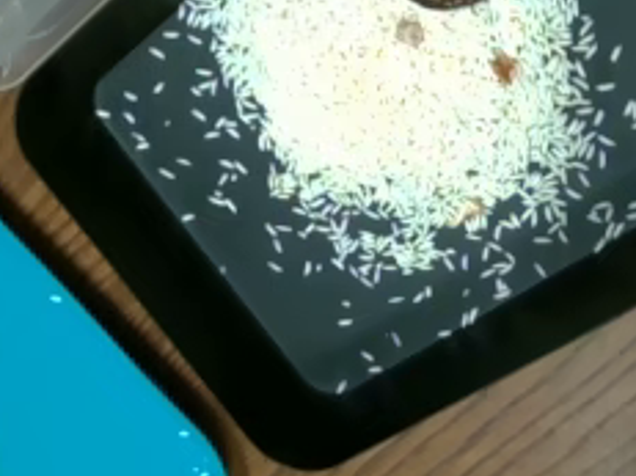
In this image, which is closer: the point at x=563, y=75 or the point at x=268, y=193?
the point at x=563, y=75
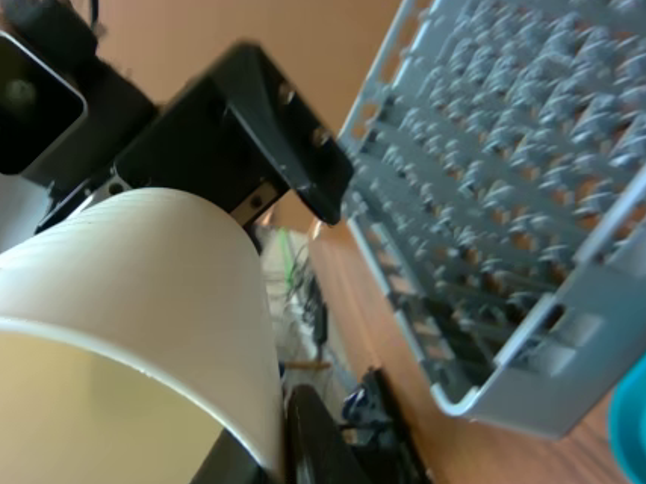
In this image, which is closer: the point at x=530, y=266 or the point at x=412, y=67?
the point at x=530, y=266
